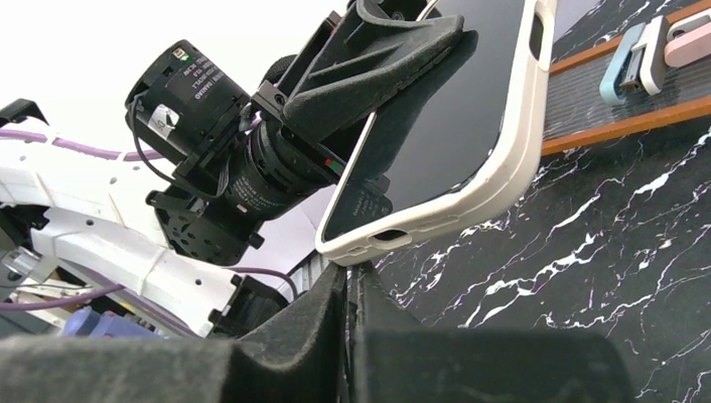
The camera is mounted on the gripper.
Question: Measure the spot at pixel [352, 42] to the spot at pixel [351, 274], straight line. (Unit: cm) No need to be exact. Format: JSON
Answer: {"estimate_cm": 13}

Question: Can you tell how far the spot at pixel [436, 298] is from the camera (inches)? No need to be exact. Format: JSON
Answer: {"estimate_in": 18}

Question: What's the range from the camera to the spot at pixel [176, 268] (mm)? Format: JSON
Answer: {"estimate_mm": 455}

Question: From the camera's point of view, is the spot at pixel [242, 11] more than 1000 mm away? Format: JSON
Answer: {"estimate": false}

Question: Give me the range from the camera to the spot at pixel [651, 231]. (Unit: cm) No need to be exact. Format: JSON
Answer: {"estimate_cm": 33}

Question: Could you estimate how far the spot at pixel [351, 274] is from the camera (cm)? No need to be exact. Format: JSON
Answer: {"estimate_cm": 13}

